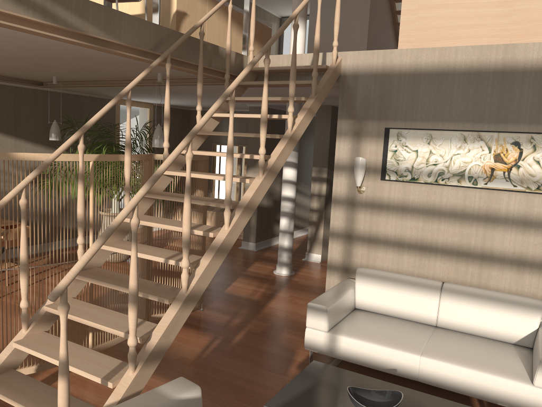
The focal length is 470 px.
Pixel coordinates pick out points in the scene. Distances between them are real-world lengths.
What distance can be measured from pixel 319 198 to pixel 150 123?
361 cm

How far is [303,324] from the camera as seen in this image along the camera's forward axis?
4753 millimetres

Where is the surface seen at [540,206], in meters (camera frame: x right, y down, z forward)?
(2.19, 0.02, 3.81)

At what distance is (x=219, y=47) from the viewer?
458cm

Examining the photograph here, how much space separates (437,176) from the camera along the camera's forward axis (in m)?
4.17

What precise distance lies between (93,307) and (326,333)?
5.61 ft

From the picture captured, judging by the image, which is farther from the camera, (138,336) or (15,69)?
(15,69)

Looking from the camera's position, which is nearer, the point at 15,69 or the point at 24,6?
the point at 24,6

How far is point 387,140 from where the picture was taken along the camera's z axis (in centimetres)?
435

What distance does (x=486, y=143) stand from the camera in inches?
156

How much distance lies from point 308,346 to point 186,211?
5.38 feet

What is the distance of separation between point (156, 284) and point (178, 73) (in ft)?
9.18

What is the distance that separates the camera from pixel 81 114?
737 cm

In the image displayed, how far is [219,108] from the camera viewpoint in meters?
4.44

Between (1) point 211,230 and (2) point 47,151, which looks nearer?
(1) point 211,230

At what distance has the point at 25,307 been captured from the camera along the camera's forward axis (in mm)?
2923

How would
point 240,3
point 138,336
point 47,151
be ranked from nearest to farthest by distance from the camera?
point 138,336
point 47,151
point 240,3

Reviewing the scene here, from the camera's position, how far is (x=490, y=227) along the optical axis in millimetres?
4002

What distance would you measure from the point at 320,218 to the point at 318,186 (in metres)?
0.49

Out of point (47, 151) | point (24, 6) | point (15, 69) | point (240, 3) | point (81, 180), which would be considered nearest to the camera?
point (24, 6)

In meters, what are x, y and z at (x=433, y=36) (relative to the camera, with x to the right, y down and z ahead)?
(1.48, -1.52, 4.28)

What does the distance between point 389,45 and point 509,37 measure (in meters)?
5.45

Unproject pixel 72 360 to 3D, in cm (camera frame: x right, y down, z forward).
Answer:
(-113, 89, 268)
